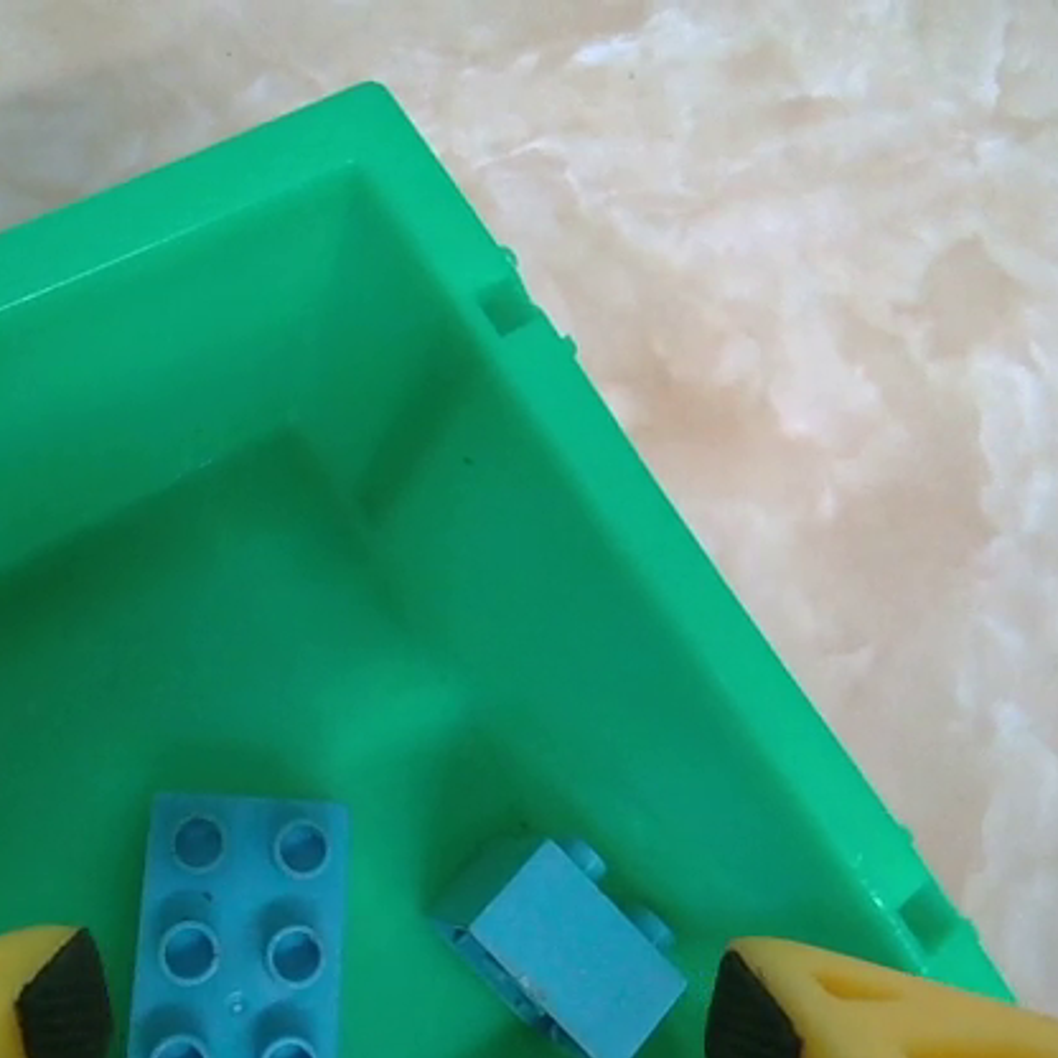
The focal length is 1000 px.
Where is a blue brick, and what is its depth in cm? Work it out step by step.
Position in the image: (237, 977)
Opposite edges: (133, 1006), (336, 1017)
Span in the image = √((336 - 133)² + (1017 - 1006)²) = 203 px
True span ≈ 3.0 cm
Depth = focal length × true span / span in the image = 1000 × 3.0 / 203 = 14.8 cm
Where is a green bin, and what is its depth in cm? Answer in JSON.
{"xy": [219, 481], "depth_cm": 19.0}
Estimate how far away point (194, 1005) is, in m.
0.15
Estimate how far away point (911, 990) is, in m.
0.08
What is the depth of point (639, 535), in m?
0.12
